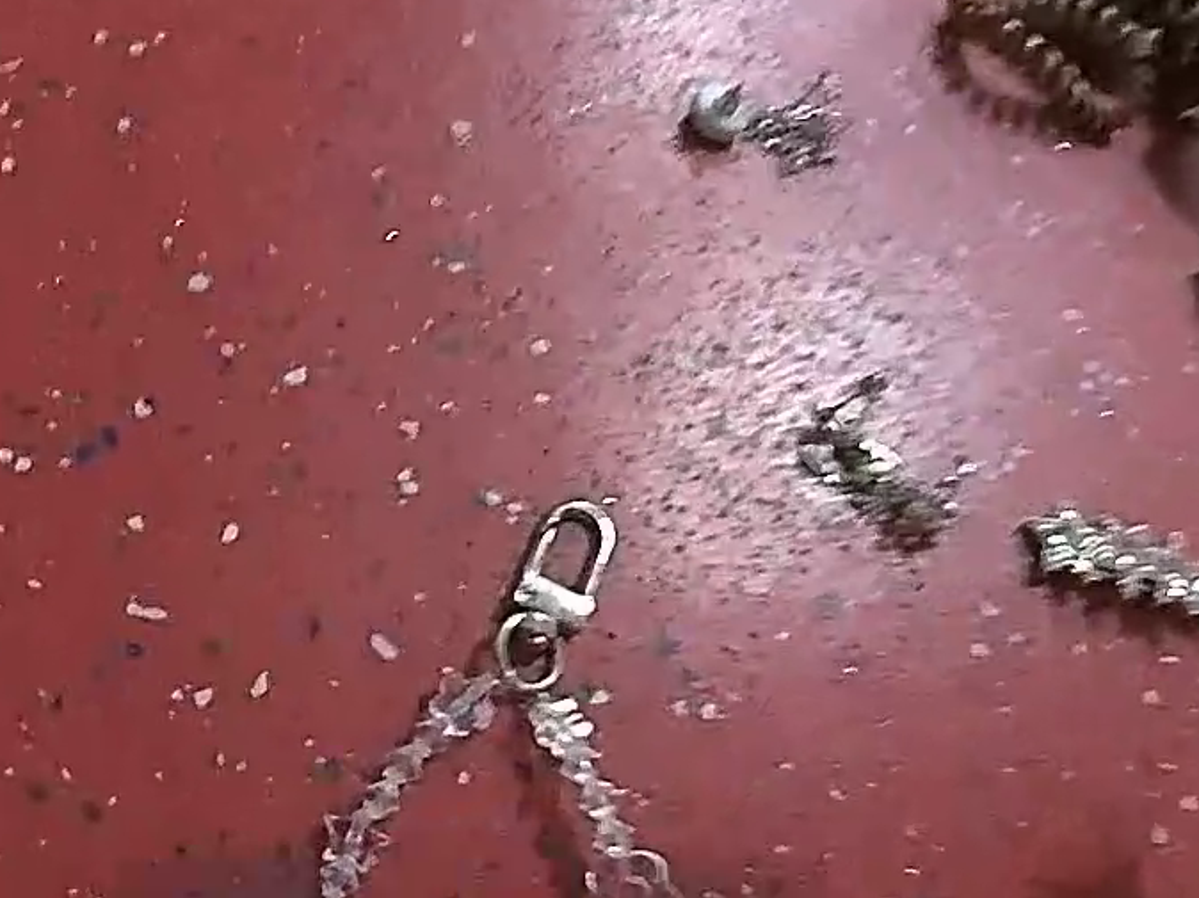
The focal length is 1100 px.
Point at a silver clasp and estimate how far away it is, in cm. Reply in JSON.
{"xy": [550, 603], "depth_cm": 16.7}
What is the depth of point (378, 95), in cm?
19.3
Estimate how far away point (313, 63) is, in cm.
19.3
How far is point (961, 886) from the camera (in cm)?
16.9
